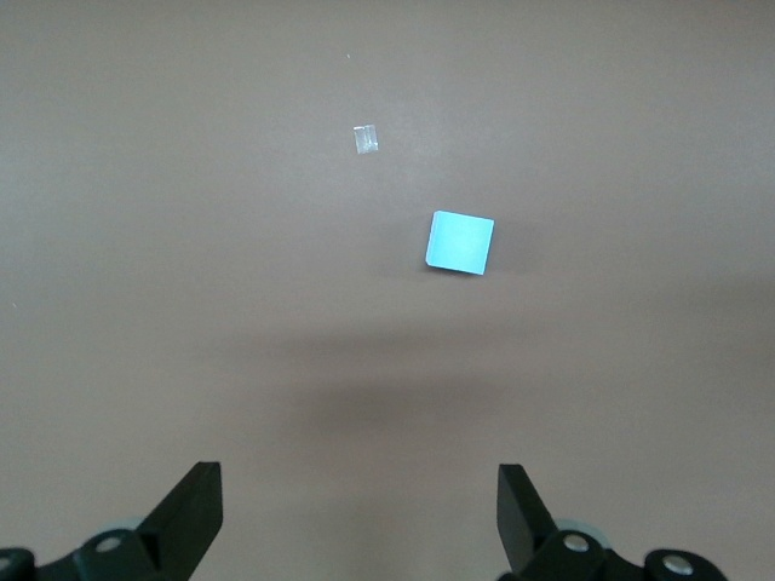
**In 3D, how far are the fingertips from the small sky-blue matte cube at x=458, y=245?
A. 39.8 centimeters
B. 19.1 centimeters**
A. 39.8 centimeters

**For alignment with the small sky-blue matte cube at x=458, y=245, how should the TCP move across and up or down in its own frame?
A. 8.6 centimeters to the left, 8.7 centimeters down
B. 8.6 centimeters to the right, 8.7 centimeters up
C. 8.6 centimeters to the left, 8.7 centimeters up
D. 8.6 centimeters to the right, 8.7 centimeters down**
B. 8.6 centimeters to the right, 8.7 centimeters up

